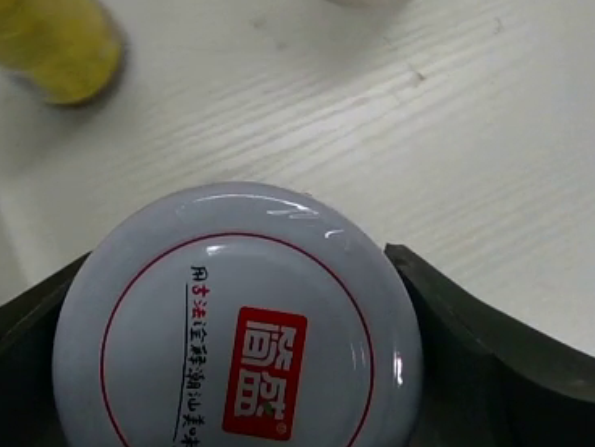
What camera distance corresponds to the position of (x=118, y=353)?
9.6 centimetres

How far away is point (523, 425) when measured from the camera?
69mm

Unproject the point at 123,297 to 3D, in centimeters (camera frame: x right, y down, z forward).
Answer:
(-2.7, 1.1, 9.7)

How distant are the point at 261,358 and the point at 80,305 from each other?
3.0 cm

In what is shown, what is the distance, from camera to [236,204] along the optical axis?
9.9cm

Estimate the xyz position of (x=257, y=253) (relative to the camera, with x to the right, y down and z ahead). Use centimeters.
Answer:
(-0.6, 0.4, 9.6)

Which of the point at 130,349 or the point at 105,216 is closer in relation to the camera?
the point at 130,349

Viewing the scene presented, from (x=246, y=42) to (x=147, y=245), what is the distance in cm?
16.6

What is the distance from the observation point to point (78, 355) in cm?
9.7

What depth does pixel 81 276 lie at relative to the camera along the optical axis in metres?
0.100

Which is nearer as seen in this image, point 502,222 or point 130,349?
point 130,349

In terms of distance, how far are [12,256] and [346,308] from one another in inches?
7.30

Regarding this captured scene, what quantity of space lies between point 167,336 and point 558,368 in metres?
0.054

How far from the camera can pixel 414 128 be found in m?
0.246

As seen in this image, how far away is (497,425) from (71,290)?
65 millimetres

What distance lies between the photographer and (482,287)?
24.3 centimetres

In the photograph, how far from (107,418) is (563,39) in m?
0.227

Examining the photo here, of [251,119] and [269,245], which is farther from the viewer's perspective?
[251,119]

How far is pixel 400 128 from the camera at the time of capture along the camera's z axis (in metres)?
0.246

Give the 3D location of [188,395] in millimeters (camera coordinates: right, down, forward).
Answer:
(-16, 25, 95)

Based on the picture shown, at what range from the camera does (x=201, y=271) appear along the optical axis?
0.316ft
